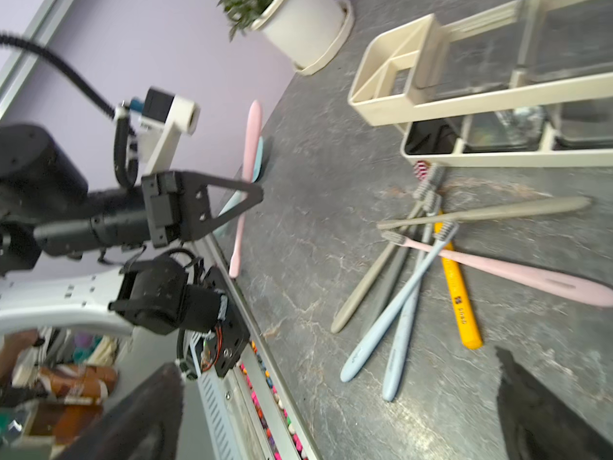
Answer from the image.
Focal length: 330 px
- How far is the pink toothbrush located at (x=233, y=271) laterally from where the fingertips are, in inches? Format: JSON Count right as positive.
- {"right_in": -5.4}
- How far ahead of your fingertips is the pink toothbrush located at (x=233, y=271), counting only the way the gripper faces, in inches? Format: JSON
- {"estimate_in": 10.7}
